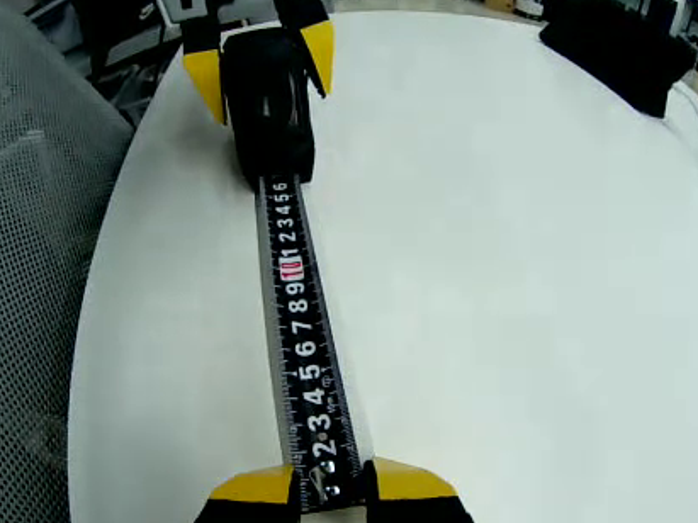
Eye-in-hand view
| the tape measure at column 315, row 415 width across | 2.4 cm |
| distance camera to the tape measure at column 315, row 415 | 12.7 cm |
